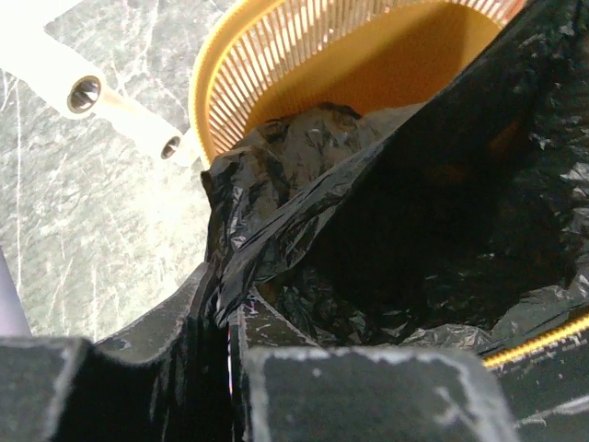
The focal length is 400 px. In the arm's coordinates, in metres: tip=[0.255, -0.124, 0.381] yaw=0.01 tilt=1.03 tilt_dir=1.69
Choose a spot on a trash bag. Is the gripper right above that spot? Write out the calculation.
Trash bag: at (418, 223)
Going straight down, the gripper lands at: (287, 274)
Offset right in the picture ≈ 0.095 m
Offset up in the picture ≈ 0.029 m
Picture right, in the arm's axes = (cos(yaw), sin(yaw)) = (cos(0.01), sin(0.01)) = (1.000, 0.010)
Picture up, in the arm's axes = (-sin(yaw), cos(yaw)) = (-0.010, 1.000)
Move = offset right · picture right + offset up · picture up = 0.095 · (1.000, 0.010) + 0.029 · (-0.010, 1.000) = (0.095, 0.030) m
Target = tip + move = (0.255, -0.124) + (0.095, 0.030) = (0.350, -0.094) m
Distance to move = √(0.095² + 0.030²) = 0.100 m
Lined up (within 0.02 m)? 0.100 ≥ 0.02, so no
